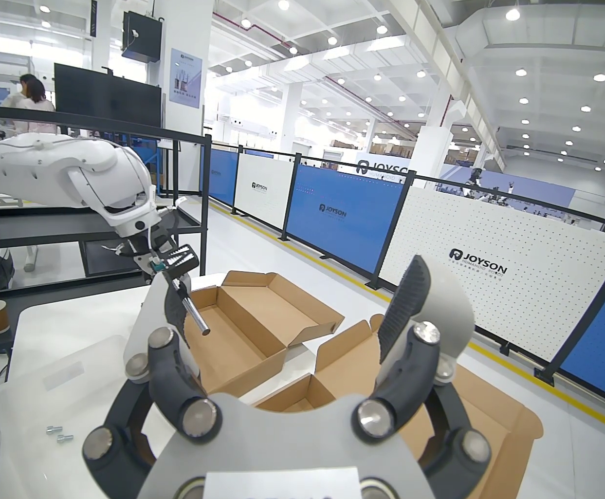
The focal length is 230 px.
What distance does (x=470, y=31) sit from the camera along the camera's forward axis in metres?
2.60

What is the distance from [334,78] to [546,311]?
5.45 meters

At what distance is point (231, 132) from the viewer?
558.6 cm

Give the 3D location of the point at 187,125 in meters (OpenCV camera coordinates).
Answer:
(-1.369, -1.446, 2.684)

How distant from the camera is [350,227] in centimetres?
222.9

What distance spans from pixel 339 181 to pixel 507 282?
150.0cm

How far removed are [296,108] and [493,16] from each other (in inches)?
151.33

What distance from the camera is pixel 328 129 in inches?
219.60

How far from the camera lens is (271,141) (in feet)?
18.98

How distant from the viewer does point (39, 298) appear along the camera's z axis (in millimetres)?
550

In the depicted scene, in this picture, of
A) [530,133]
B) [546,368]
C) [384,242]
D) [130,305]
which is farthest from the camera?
[530,133]

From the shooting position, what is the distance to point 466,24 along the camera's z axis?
2558 millimetres

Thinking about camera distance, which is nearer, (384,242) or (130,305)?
(130,305)

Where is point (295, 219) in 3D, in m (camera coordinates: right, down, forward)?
(-0.096, -0.317, 2.731)

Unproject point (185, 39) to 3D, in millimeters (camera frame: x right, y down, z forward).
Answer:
(-1277, -2287, 2362)

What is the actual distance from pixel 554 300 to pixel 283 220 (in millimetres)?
2399

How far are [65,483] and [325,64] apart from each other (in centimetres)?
541.1

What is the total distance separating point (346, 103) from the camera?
5317 millimetres

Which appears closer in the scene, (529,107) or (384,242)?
(384,242)

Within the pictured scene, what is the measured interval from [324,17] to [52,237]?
4.26 meters

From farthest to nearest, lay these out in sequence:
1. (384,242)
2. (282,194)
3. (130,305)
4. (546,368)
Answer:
(282,194) > (384,242) > (546,368) > (130,305)

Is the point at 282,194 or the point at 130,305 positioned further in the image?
the point at 282,194

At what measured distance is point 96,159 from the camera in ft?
1.06
